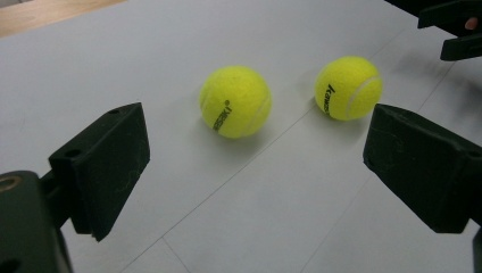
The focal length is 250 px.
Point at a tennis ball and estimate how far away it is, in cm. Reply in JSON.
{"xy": [234, 96], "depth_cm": 19.9}
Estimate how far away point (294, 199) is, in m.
0.220
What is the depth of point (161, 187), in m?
0.208
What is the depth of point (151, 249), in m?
0.180
